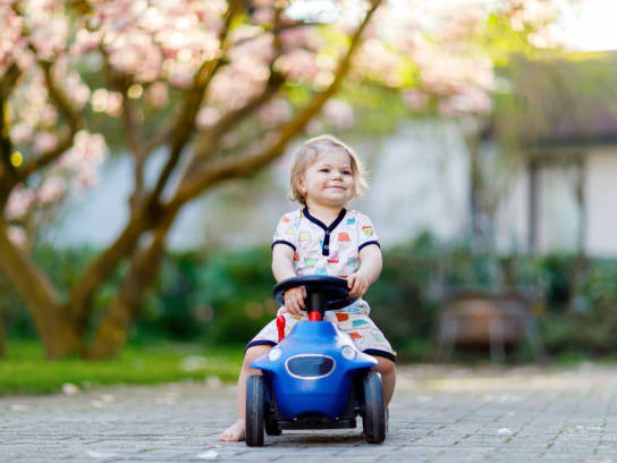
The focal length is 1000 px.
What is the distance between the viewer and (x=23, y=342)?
14963mm

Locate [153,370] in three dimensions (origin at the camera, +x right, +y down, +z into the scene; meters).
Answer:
(-1.44, 1.29, 9.27)

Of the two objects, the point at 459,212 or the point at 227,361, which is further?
the point at 459,212

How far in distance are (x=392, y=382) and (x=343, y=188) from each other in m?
0.91

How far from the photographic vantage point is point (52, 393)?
7635mm

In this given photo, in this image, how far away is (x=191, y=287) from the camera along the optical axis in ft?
54.9

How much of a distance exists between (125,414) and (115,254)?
4.41 metres

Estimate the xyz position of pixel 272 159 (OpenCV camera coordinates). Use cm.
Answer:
(-36, -72, 1001)

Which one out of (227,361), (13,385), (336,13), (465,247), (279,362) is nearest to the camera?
(279,362)

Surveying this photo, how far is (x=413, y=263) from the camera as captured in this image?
46.4ft

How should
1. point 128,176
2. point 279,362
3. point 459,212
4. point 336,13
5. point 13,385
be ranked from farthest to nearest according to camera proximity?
point 128,176 → point 459,212 → point 336,13 → point 13,385 → point 279,362

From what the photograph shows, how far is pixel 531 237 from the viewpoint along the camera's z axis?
56.5 feet

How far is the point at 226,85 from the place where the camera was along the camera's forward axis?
11.7 metres

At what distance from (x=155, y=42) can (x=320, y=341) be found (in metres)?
5.21

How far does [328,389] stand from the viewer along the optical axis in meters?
4.05

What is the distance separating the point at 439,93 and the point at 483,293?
2848 mm

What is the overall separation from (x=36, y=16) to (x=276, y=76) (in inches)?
106

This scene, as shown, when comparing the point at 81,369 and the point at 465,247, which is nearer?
the point at 81,369

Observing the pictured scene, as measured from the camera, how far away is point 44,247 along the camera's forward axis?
51.7 feet

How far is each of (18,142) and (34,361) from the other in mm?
3600

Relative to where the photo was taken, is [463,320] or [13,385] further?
[463,320]

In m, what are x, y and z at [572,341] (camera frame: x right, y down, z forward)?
(3.55, 1.47, 13.48)

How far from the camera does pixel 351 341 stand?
4.24 m
